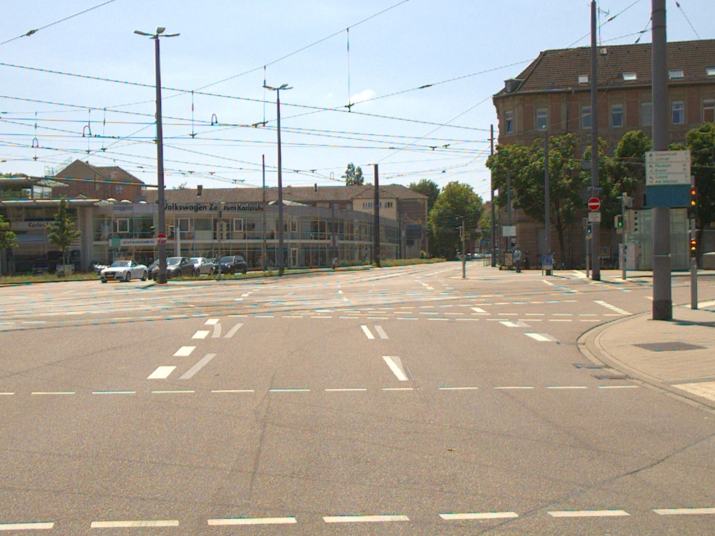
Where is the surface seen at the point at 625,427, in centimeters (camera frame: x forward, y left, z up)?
(926, -249, -142)

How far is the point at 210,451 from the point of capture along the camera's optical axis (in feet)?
25.4

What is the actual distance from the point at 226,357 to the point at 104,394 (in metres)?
4.16

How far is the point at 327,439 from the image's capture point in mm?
8339

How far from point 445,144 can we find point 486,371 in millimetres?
25455

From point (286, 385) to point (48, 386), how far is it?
2.91m

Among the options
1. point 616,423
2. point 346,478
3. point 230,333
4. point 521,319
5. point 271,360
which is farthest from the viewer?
point 521,319

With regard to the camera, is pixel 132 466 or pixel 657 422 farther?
pixel 657 422

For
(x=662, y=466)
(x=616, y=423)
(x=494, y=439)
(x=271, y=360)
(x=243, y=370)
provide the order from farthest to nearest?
1. (x=271, y=360)
2. (x=243, y=370)
3. (x=616, y=423)
4. (x=494, y=439)
5. (x=662, y=466)

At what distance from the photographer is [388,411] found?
10.1m

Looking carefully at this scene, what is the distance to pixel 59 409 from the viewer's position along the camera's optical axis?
9911mm

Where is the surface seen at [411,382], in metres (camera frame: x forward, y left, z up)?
(12.29, -0.67, -1.37)

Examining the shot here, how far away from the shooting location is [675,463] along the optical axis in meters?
7.65

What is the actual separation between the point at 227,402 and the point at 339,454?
3.18m

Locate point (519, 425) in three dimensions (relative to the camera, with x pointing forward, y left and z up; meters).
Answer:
(9.17, -1.51, -1.40)

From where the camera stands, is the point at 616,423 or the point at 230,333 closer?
the point at 616,423

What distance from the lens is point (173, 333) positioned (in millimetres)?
19247

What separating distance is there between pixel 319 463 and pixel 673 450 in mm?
3041

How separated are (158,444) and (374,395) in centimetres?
372

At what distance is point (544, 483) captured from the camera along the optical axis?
6849 mm

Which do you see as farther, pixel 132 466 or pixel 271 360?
pixel 271 360

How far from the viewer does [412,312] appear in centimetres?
2546

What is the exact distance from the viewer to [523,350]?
16748 mm
